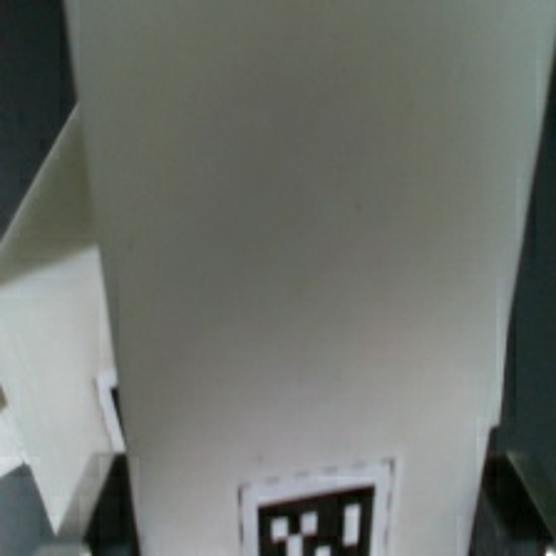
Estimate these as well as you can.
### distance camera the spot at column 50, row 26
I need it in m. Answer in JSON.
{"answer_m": 0.187}

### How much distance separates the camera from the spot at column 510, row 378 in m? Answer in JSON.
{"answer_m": 0.312}

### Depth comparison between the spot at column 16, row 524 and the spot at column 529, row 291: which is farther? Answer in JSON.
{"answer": "spot at column 529, row 291"}

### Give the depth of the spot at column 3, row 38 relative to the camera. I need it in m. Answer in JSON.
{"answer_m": 0.184}

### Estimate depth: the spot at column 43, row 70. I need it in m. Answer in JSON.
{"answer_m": 0.191}

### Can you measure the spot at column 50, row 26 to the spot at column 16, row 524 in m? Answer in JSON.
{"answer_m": 0.176}

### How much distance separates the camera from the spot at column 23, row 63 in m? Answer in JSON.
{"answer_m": 0.188}

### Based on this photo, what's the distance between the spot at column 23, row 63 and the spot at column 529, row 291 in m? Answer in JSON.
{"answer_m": 0.333}

